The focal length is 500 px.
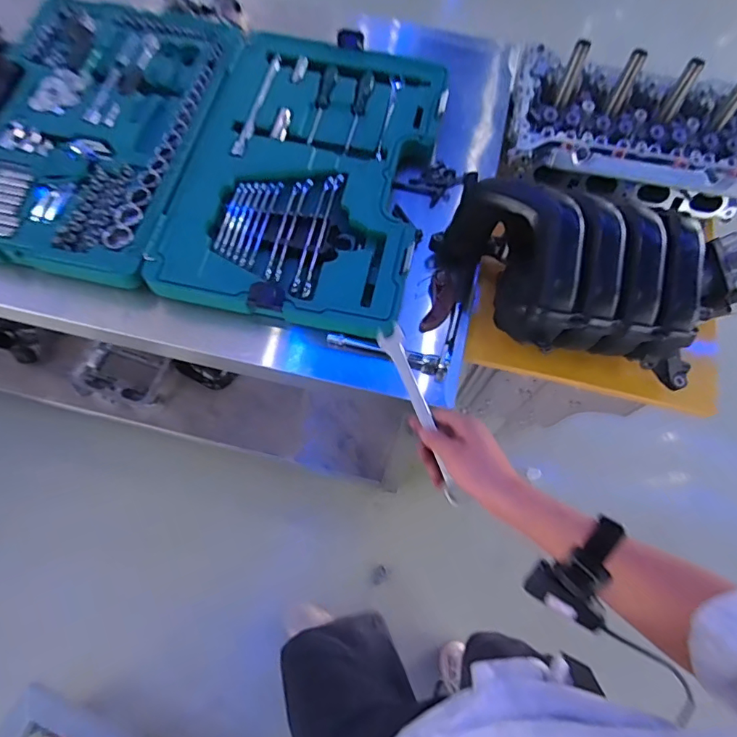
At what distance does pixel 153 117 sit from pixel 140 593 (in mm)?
1530

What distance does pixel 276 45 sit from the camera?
3.008 feet

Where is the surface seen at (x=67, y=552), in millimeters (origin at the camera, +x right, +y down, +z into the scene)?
(-1009, 619, 1626)

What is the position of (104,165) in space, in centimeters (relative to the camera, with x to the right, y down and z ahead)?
(-41.5, -31.6, 79.8)

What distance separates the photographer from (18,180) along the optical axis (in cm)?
77.7

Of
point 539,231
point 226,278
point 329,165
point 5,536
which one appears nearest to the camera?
point 539,231

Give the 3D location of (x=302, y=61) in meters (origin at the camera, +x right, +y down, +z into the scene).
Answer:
(-0.118, -0.542, 0.913)

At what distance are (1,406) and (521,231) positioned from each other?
161.3 centimetres

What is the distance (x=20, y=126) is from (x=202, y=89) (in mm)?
292

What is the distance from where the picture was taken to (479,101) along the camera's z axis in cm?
93.8

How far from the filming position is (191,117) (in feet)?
2.754

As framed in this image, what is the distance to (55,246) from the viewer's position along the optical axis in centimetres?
73.8

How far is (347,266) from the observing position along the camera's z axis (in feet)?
2.454

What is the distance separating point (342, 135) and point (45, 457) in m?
1.440

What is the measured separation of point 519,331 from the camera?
2.191 ft

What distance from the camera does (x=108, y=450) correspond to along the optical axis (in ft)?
5.645

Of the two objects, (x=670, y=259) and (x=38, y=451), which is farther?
(x=38, y=451)

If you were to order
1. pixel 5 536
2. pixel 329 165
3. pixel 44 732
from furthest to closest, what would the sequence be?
pixel 5 536 → pixel 44 732 → pixel 329 165

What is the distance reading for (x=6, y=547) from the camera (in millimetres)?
1517

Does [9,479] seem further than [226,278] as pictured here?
Yes

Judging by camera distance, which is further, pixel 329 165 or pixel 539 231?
pixel 329 165

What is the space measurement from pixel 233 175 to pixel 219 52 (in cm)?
26.8

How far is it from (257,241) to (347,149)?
0.228m
